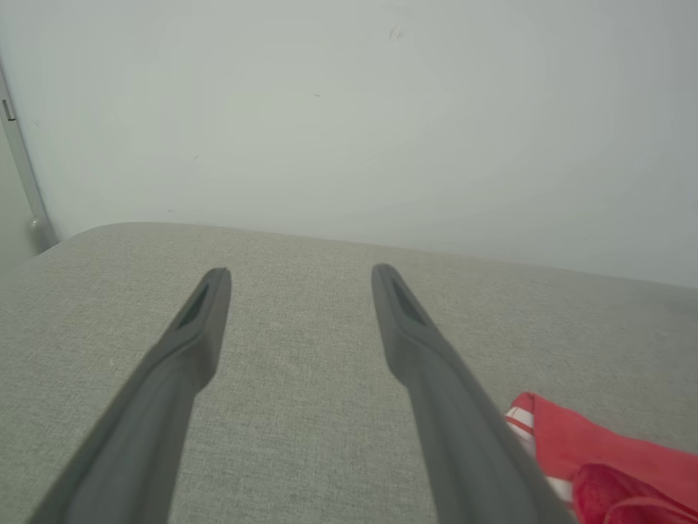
Answer this for the image: the spot at pixel (621, 148) closer to the camera than the garment at (618, 452)? Write 1 for yes and 0 for no.
0

what is distance between the garment at (618, 452) and the spot at pixel (51, 52)
Round it. Answer in a sentence.
The direct distance between the garment at (618, 452) and the spot at pixel (51, 52) works out to 0.86 m.

What is the true 3D distance from the spot at pixel (656, 267) to the spot at pixel (329, 402)? Round it. Answer in a sentence.
From the spot at pixel (656, 267) to the spot at pixel (329, 402) it is 0.71 m.

